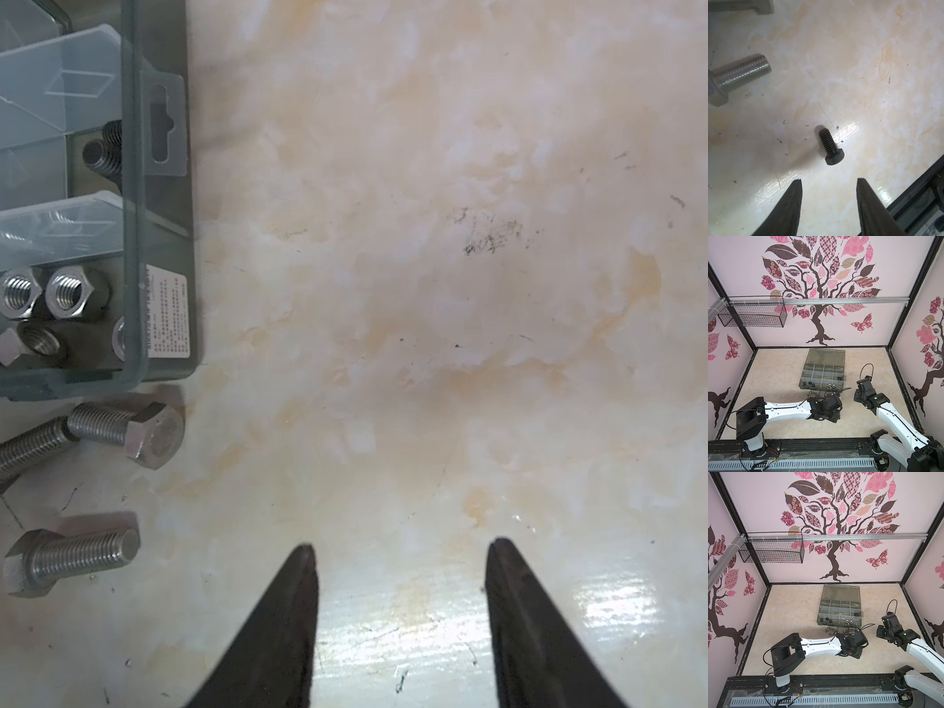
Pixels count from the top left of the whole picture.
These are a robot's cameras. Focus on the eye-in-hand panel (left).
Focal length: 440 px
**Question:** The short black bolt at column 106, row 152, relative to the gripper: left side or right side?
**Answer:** left

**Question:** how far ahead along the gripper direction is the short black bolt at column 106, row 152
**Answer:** around 14.2 cm

